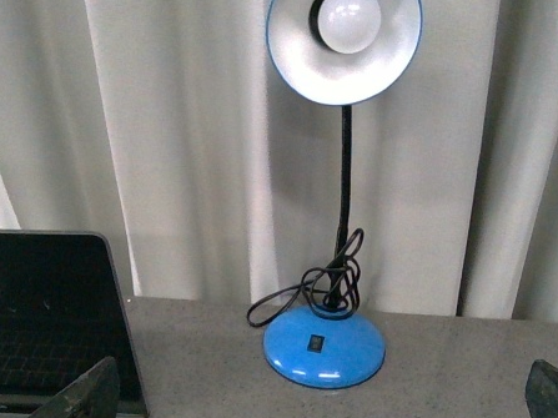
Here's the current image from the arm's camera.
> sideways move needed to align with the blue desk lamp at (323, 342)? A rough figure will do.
I'd say 5cm right.
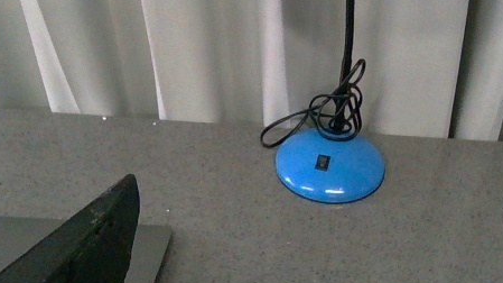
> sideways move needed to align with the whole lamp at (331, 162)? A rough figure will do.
I'd say 6cm right.
